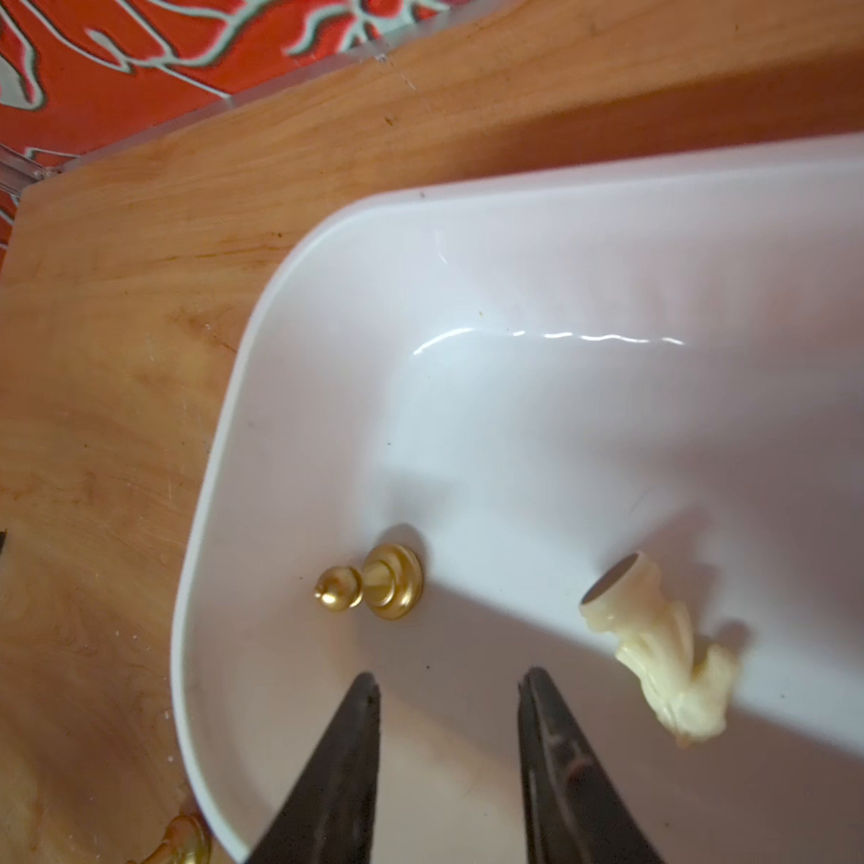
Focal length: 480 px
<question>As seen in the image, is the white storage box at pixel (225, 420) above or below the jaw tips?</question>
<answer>above</answer>
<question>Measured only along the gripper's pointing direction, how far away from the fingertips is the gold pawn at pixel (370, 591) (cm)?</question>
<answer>roughly 6.4 cm</answer>
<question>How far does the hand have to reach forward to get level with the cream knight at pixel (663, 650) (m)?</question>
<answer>roughly 0.023 m</answer>
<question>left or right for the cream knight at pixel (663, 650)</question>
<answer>right</answer>
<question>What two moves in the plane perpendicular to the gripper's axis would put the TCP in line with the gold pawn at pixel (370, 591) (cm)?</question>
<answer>left 3.0 cm / down 3.7 cm</answer>
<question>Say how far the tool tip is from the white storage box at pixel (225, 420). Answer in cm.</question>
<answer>roughly 10.5 cm</answer>
